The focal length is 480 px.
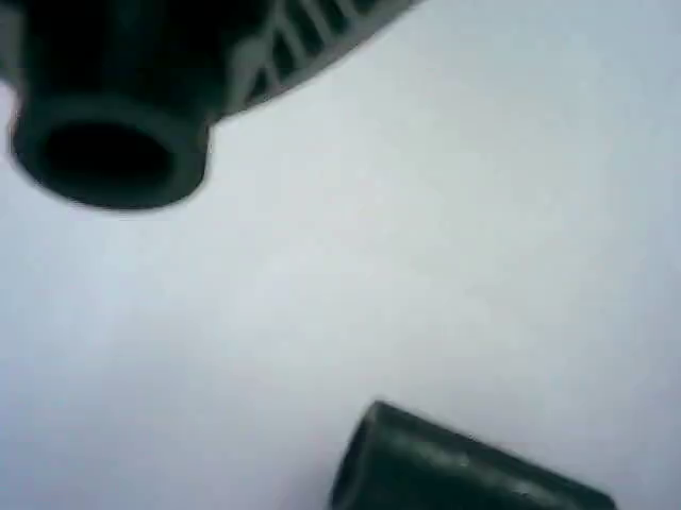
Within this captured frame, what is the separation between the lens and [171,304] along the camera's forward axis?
20.4 cm

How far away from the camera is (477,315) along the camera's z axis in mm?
200

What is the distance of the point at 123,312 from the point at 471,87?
0.539 ft

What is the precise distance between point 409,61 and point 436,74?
0.034 ft

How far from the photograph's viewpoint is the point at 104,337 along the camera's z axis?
0.695 feet

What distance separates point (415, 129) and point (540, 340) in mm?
105

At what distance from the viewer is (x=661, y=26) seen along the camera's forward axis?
15.3cm

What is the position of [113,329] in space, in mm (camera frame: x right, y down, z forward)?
(-96, 36, 210)

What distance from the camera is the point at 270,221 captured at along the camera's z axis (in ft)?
0.613

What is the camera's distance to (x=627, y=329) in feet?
0.656

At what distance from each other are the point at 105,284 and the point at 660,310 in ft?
0.743

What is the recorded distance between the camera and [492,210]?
0.181 meters

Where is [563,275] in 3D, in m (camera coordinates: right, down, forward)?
(0.090, 0.011, 0.191)

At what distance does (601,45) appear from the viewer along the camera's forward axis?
156mm

